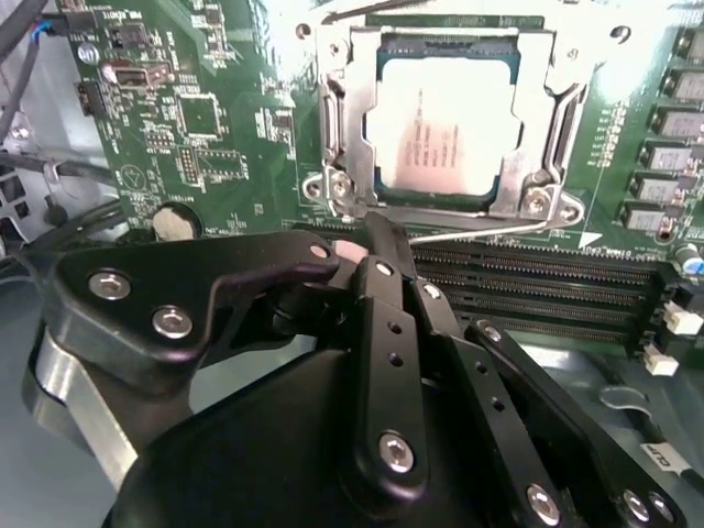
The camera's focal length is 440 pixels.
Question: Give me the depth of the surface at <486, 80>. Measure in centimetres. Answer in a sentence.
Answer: The camera is separated from the surface at <486, 80> by 13.2 cm.

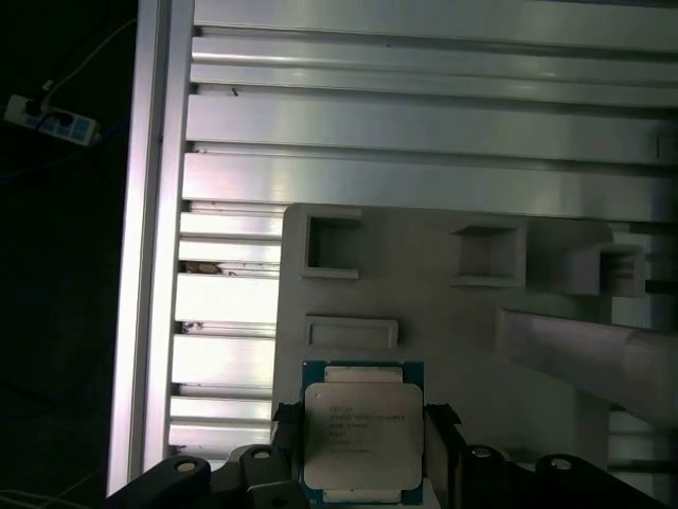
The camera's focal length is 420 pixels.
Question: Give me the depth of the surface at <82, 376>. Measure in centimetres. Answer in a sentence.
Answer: The camera is separated from the surface at <82, 376> by 106.8 cm.

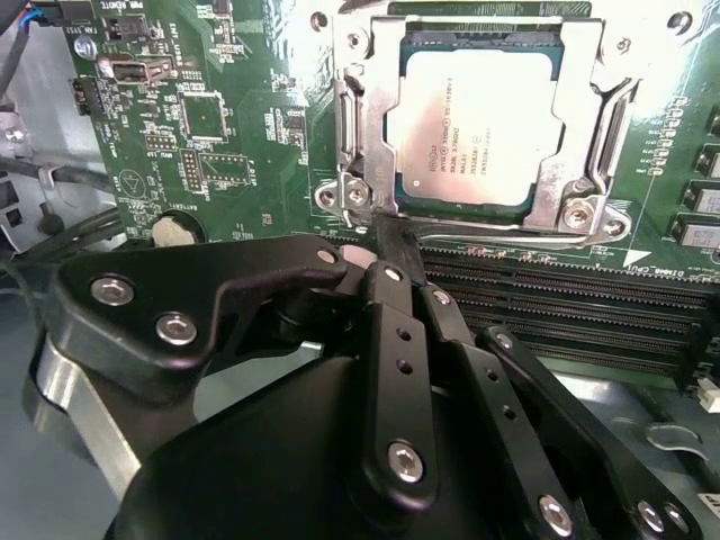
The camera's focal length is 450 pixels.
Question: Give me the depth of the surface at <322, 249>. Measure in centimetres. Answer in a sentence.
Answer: The camera is separated from the surface at <322, 249> by 11.4 cm.

